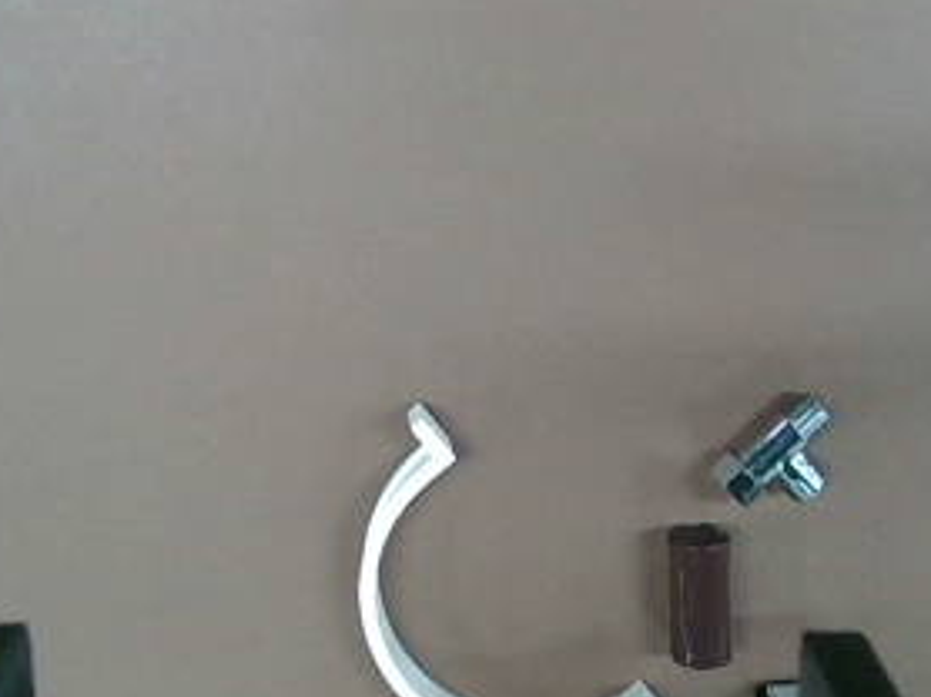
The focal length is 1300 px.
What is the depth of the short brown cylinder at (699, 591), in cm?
59.6
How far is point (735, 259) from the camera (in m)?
0.61
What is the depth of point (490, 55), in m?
0.59
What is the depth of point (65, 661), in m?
0.62
